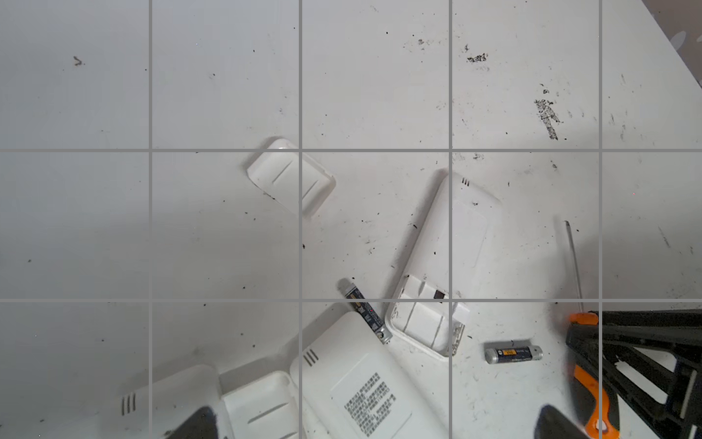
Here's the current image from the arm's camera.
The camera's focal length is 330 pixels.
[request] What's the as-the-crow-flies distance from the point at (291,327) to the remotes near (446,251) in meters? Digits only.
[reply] 0.116
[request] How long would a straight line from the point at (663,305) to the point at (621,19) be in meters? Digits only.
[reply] 0.367
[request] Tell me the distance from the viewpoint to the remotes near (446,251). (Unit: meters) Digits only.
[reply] 0.232
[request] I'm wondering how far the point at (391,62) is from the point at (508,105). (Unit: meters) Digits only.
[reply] 0.123
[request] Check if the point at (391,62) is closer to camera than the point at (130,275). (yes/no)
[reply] no
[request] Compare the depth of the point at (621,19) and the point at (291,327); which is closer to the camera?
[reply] point at (291,327)
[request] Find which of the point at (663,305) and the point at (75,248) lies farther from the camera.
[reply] point at (663,305)
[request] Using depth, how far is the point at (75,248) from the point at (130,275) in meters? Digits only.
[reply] 0.034
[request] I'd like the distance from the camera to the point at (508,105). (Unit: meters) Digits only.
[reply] 0.324
